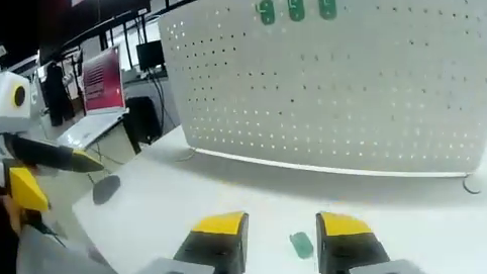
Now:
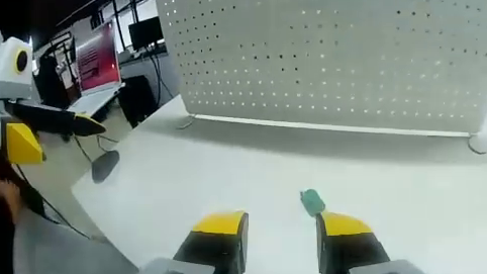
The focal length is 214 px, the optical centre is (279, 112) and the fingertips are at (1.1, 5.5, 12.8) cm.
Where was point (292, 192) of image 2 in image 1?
[286, 233]
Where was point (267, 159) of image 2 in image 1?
[263, 198]
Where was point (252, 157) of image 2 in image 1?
[251, 194]
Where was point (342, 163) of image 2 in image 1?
[336, 205]
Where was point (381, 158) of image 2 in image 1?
[375, 200]
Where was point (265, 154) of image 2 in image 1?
[262, 193]
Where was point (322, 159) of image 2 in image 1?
[317, 200]
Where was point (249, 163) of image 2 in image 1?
[248, 200]
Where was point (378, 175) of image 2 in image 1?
[370, 218]
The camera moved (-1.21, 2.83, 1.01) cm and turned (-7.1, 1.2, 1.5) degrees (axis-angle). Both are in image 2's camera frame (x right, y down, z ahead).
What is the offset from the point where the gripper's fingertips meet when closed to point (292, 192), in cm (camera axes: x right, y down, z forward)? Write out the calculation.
In image 1: (286, 233)
Lens distortion: too large to triangulate
Depth by eye: about 30.2 cm
Right of the camera: about 2.0 cm
Down from the camera: about 11.8 cm
From the fingertips = (right, down, depth) - fingertips = (2.0, 11.8, 30.2) - (1.1, 5.5, 12.8) = (0.9, 6.3, 17.4) cm
Between the fingers? no
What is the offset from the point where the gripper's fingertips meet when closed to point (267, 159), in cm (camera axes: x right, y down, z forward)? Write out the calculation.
In image 1: (263, 198)
Lens distortion: too large to triangulate
Depth by eye: about 37.6 cm
Right of the camera = (x - centre x) * depth / focal length = (267 - 279) * 37.6 / 214 = -2.1 cm
Down from the camera = (y - centre y) * depth / focal length = (159 - 112) * 37.6 / 214 = 8.3 cm
From the fingertips = (right, down, depth) - fingertips = (-2.1, 8.3, 37.6) - (1.1, 5.5, 12.8) = (-3.2, 2.8, 24.8) cm
Between the fingers? no
